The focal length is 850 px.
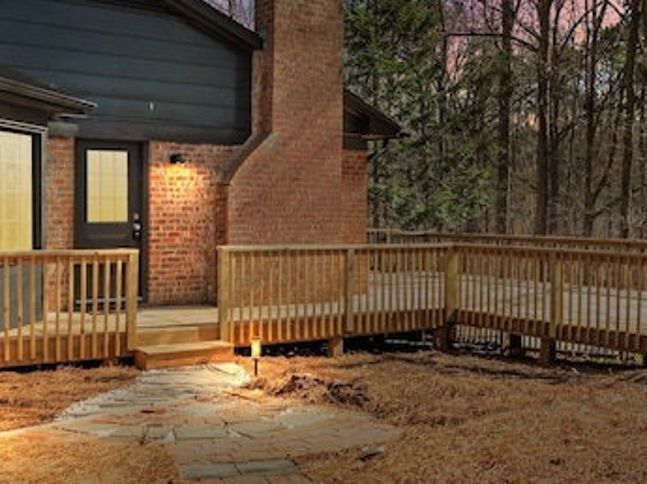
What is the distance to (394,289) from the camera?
10778 millimetres

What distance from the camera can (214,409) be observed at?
661 cm

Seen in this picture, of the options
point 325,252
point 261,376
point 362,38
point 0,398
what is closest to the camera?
point 0,398

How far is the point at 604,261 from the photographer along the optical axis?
31.8 feet

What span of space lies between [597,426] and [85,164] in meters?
7.39

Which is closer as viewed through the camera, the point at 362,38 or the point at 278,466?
the point at 278,466

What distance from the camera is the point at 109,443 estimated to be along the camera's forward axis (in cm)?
537

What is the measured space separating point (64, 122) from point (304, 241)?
379 cm

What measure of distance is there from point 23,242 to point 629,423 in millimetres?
6689

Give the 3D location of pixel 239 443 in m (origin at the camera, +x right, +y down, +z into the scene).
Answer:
(-0.55, 1.30, 5.51)

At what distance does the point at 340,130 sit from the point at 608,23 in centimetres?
1400

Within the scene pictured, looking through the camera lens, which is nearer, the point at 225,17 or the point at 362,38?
the point at 225,17

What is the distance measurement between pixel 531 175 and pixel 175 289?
72.8 feet

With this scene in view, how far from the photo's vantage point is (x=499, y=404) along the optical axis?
7.00m

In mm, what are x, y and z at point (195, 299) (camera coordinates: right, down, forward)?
(-1792, 801, 11883)

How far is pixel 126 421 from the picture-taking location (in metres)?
6.13

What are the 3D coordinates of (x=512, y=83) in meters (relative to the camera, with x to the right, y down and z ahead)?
(4.92, -4.13, 22.32)

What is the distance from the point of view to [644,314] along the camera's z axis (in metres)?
10.8

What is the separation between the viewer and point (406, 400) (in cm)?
712

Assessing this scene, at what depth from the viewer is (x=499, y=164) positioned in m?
23.4

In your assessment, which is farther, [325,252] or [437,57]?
[437,57]

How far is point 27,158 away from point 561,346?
7.66 meters

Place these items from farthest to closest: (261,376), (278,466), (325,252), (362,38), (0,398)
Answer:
(362,38) > (325,252) > (261,376) > (0,398) > (278,466)
